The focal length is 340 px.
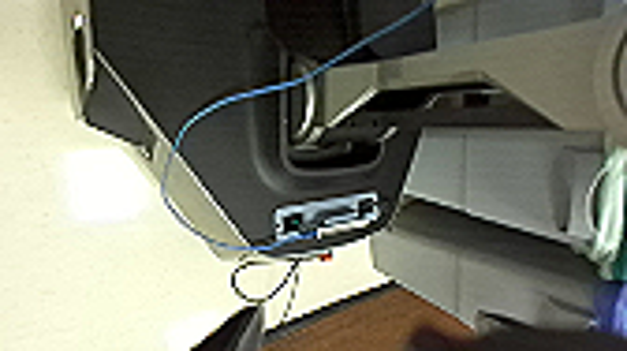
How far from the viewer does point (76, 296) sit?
0.71m

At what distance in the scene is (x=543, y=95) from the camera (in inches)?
9.96

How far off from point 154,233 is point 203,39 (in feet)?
1.59

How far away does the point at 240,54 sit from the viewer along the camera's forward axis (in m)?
0.47

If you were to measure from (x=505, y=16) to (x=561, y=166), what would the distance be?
0.33 m

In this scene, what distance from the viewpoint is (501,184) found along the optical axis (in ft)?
2.50

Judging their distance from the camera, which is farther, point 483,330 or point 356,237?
point 356,237

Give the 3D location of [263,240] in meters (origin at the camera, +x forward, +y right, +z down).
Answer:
(0.505, -0.075, 0.097)

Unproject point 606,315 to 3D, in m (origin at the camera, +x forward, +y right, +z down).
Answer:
(0.633, 0.549, 0.263)

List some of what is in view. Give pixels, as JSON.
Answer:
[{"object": "loose blue cable", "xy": [270, 91]}]

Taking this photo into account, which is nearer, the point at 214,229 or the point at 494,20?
the point at 214,229

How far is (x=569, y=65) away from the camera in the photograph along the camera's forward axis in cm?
23.7

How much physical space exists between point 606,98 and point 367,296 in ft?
3.63

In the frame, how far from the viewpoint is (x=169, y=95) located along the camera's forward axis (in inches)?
16.96

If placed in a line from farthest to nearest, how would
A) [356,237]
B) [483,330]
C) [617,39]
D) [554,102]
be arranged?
1. [356,237]
2. [554,102]
3. [617,39]
4. [483,330]

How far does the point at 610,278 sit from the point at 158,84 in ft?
2.77

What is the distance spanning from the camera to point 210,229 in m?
0.55

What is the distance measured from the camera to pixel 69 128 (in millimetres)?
644
